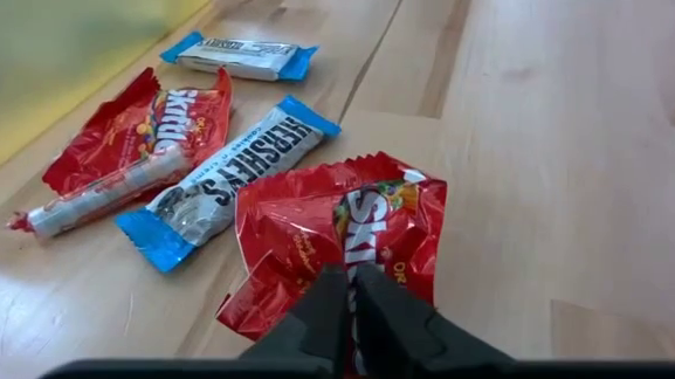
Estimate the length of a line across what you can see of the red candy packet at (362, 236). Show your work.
Actual span ≈ 6.1 cm
Endpoints: (244, 261), (442, 220)
Apparent span = √((442 − 244)² + (261 − 220)²) = 202 px
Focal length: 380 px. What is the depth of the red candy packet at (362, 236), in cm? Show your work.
Depth = focal length × actual span ÷ apparent span = 380 × 6.1 ÷ 202 = 11.5 cm
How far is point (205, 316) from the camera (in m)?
0.12
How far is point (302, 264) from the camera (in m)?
0.11
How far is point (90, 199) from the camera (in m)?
0.15
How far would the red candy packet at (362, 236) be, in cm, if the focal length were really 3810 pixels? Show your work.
Depth = focal length × actual span ÷ apparent span = 3810 × 6.1 ÷ 202 = 115.1 cm
